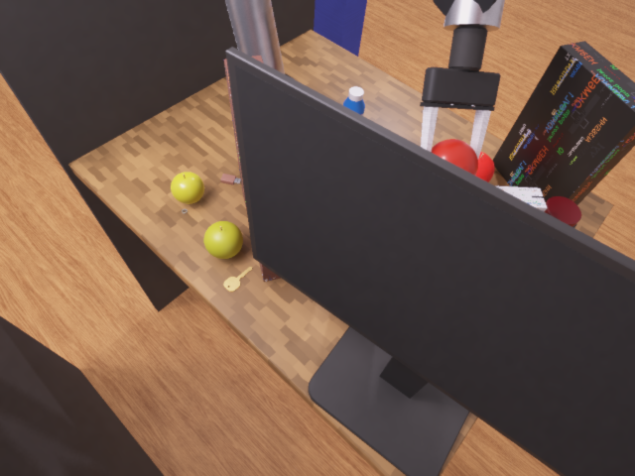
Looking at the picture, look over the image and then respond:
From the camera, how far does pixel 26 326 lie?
4.637 feet

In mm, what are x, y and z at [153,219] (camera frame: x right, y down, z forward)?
(-311, -35, 788)

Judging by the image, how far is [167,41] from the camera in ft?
2.787

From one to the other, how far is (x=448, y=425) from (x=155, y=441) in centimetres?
99.1

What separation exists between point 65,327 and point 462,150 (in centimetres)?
142.1

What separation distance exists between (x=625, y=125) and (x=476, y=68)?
268 millimetres

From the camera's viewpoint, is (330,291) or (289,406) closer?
(330,291)

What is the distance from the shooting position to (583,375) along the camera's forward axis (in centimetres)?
33.0

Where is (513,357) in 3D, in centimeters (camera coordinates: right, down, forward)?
(17.5, 10.7, 37.3)

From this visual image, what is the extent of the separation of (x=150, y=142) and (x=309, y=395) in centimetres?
62.3

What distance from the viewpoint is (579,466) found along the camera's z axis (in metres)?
0.432

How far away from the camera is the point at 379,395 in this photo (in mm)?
629

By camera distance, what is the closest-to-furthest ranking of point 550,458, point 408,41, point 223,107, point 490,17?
1. point 550,458
2. point 490,17
3. point 223,107
4. point 408,41

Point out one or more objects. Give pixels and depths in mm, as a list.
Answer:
- key (235, 281): 725 mm
- monitor (436, 289): 374 mm
- box (571, 126): 714 mm

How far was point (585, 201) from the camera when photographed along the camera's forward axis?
88.1cm

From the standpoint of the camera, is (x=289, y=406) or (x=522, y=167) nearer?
(x=522, y=167)

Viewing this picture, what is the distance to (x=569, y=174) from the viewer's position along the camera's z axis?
74.3 cm

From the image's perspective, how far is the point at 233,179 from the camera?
2.755 ft
